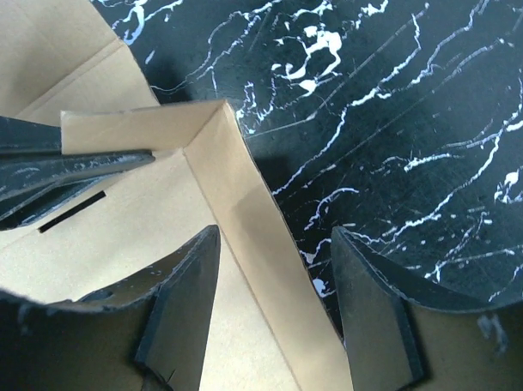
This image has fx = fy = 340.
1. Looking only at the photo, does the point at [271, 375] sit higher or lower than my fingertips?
Lower
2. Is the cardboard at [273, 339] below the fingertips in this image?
Yes
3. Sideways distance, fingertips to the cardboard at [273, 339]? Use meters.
Left 0.001 m
